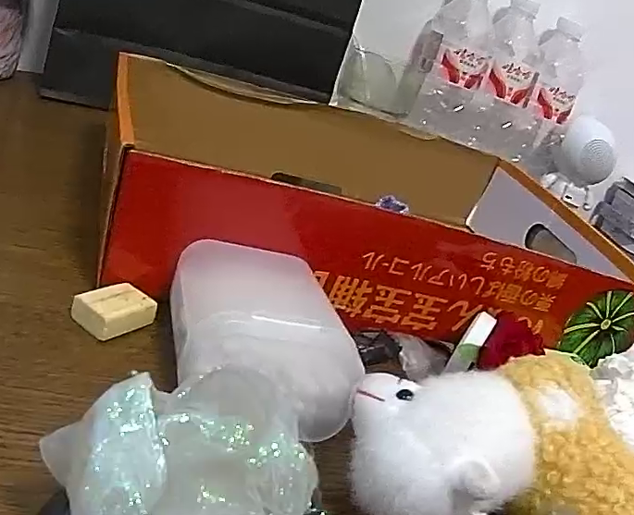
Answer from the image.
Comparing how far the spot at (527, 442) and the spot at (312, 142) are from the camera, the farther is the spot at (312, 142).
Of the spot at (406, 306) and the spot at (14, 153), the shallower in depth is the spot at (406, 306).
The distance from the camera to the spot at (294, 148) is 53.9 centimeters.
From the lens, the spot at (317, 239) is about 32.2 centimeters away.
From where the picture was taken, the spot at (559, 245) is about 50.3 centimeters away.
